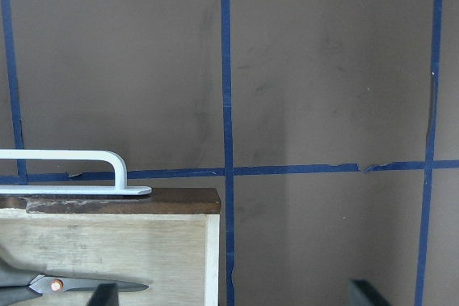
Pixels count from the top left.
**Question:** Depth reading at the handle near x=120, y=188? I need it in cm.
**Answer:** 29.6 centimeters

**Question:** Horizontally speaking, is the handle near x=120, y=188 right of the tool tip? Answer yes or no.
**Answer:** no

